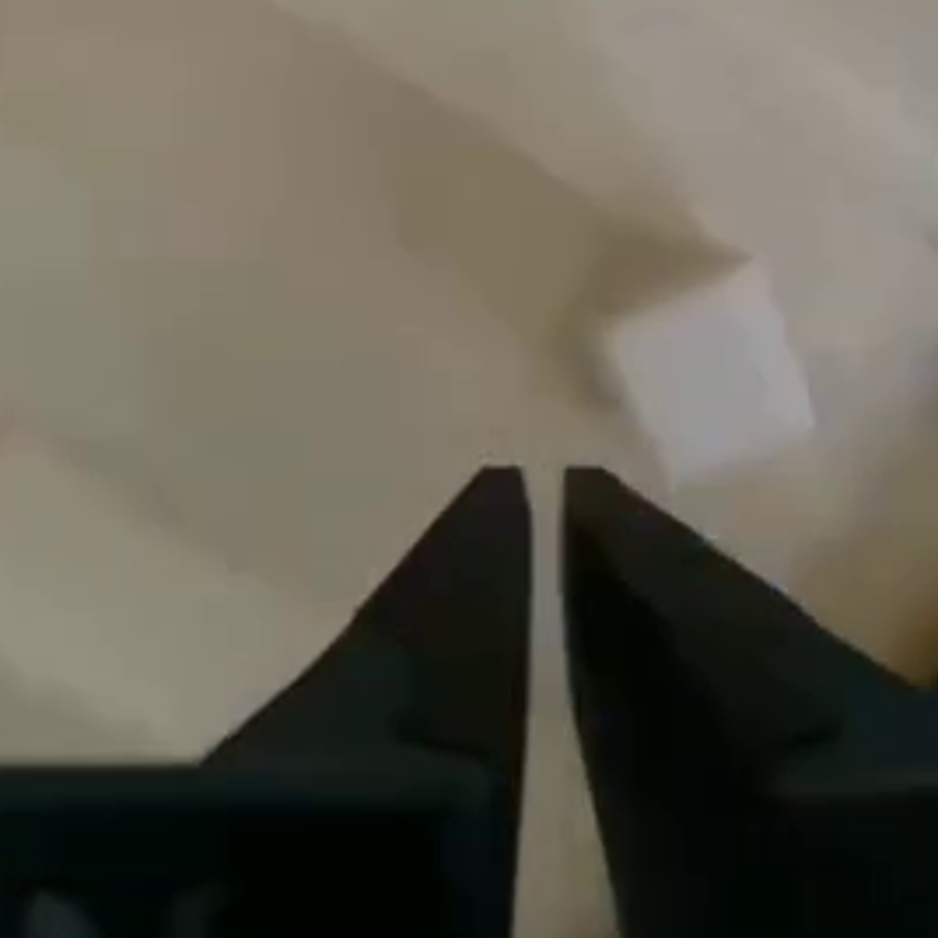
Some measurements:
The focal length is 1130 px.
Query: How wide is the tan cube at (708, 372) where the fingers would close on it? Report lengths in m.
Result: Roughly 0.032 m.
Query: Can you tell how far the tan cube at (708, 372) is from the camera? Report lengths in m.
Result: Approximately 0.205 m.
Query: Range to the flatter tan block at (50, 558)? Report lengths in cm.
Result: Close to 21.0 cm.
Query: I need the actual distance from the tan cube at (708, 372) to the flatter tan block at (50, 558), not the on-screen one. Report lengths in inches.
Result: Around 5.0 in, point to point.
